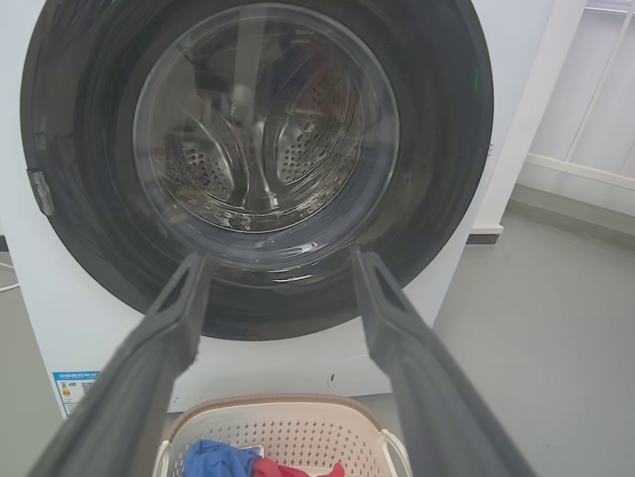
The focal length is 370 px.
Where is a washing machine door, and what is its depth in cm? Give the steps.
Position in the image: (74, 153)
Edges: (26, 161), (482, 161)
Size in the image = 482 − 26 = 456 px
True size ≈ 48.5 cm
Depth = focal length × true size ÷ size in the image = 370 × 48.5 ÷ 456 = 39.4 cm
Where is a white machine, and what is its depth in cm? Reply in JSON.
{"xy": [36, 303], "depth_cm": 46.6}
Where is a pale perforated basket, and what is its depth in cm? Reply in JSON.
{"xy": [276, 419], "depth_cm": 54.3}
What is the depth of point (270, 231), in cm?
52.0
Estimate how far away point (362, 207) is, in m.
0.496
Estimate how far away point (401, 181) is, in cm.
44.3
